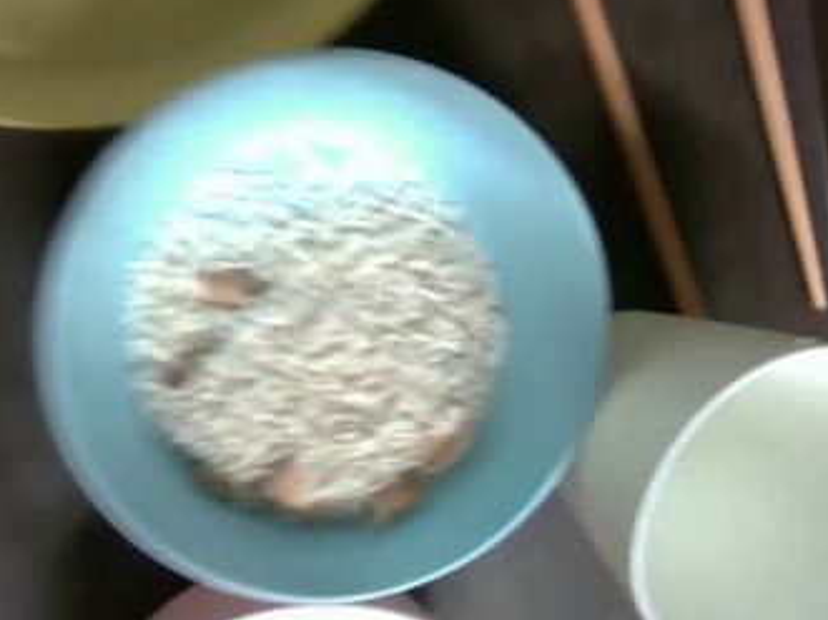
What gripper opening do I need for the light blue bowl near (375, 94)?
Approximately 11.9 centimeters.
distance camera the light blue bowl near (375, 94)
Approximately 17.0 centimeters.
